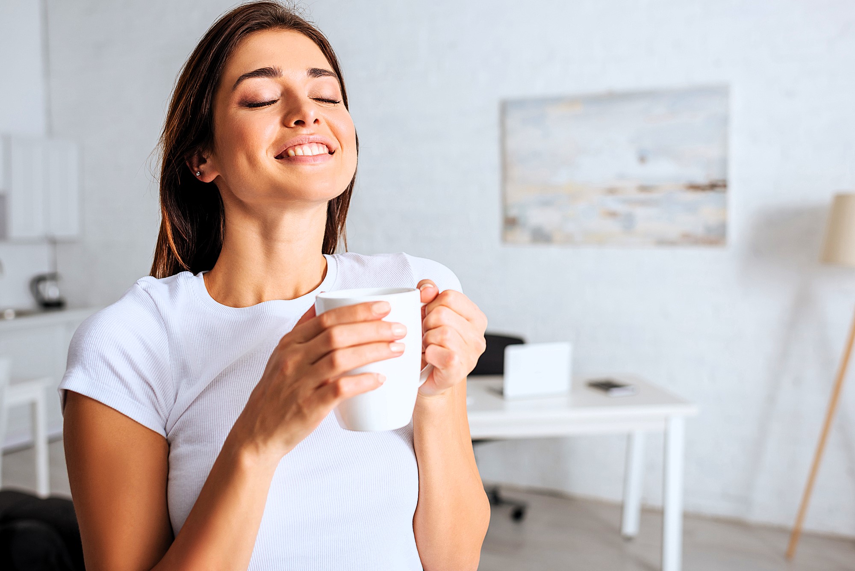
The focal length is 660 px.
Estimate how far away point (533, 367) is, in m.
2.711
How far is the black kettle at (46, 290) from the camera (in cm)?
522.3
